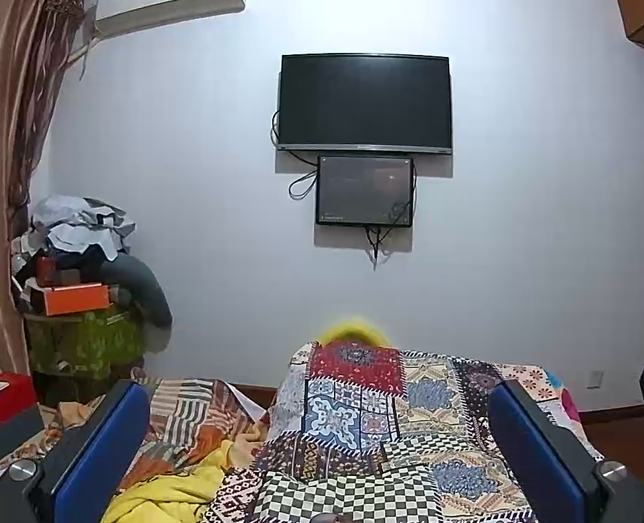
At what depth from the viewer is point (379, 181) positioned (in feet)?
5.328

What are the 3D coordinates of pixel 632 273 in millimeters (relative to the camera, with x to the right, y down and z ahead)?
(1535, 50, 1583)

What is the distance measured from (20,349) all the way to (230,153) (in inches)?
51.95

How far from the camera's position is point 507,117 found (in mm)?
1600

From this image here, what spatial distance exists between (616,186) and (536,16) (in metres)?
0.912

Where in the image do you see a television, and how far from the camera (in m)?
(364, 104), 1.610 m

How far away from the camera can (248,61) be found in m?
1.708

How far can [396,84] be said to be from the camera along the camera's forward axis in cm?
158.7

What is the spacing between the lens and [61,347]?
143.7 centimetres

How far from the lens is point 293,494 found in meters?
0.512

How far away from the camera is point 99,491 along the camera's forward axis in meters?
0.079

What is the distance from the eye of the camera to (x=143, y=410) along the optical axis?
10.9cm

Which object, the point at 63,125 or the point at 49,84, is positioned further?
the point at 63,125

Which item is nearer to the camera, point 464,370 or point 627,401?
point 464,370

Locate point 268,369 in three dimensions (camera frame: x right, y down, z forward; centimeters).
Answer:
(-25.0, 50.2, 183.4)

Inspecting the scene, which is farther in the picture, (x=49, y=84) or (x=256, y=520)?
(x=49, y=84)

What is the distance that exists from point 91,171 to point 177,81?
0.652m

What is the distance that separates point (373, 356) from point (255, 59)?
1428mm
